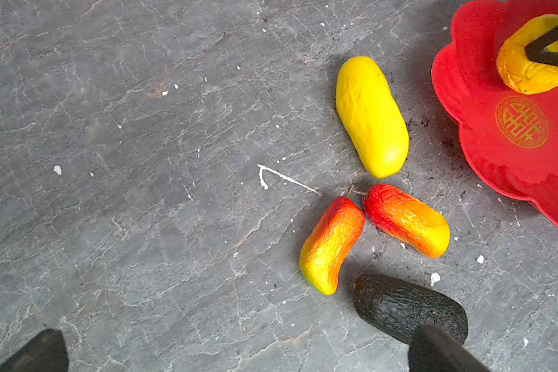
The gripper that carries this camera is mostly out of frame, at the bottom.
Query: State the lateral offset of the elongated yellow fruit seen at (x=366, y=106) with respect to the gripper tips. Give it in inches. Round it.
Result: It's 5 in right.
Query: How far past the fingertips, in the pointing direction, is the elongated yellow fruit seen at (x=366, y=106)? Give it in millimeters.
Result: The elongated yellow fruit seen at (x=366, y=106): 267 mm.
